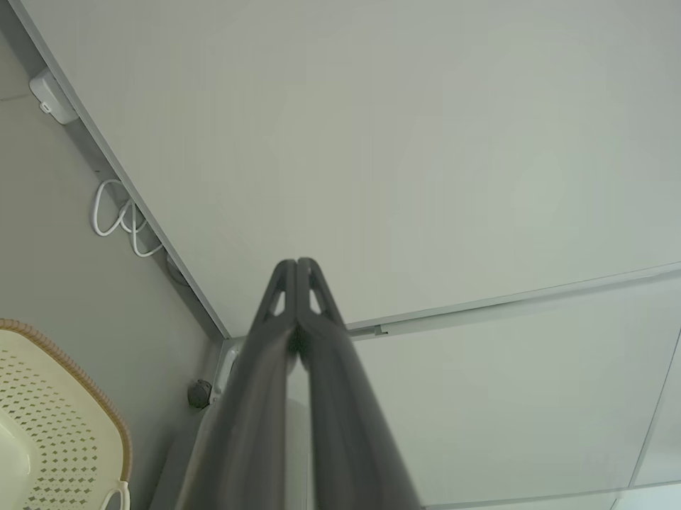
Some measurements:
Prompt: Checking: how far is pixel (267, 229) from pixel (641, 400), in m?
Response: 1.295 m

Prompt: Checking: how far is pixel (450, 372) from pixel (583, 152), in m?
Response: 0.692 m

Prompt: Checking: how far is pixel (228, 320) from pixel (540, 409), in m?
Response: 1.040 m

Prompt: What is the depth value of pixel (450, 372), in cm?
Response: 108.5 cm

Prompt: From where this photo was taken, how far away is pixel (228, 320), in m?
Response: 0.954 m

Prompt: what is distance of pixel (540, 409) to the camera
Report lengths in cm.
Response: 118.4 cm

